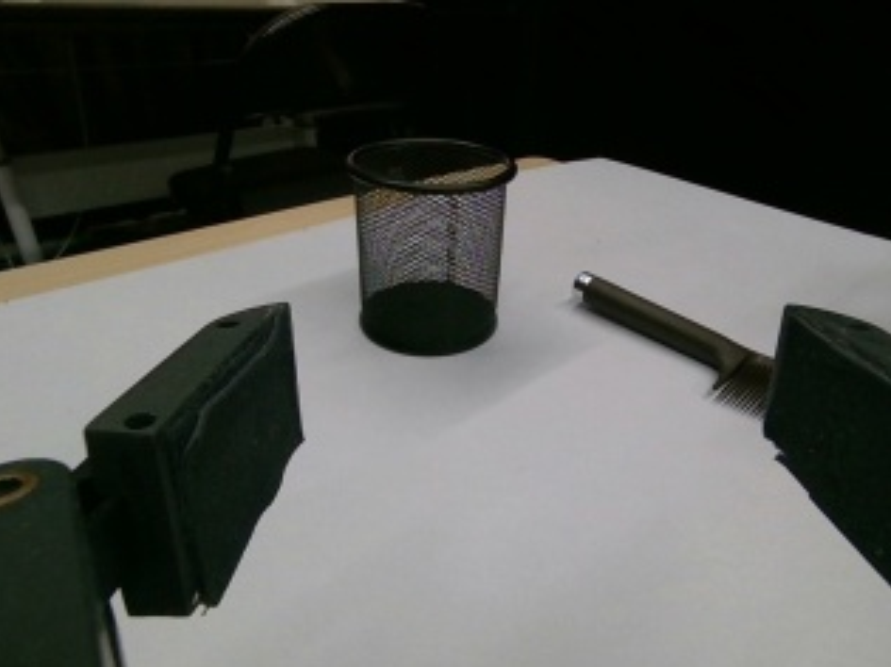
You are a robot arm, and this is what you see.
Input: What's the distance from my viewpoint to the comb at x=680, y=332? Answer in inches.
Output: I'd say 14.1 inches.
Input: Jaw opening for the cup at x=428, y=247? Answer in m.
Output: It's about 0.077 metres across.
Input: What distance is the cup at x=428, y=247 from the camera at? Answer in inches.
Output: Approximately 12.2 inches.
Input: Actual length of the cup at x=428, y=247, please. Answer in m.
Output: I'd put the cup at x=428, y=247 at 0.127 metres.
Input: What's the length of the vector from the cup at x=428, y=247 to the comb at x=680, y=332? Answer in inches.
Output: Roughly 6.1 inches in a straight line.
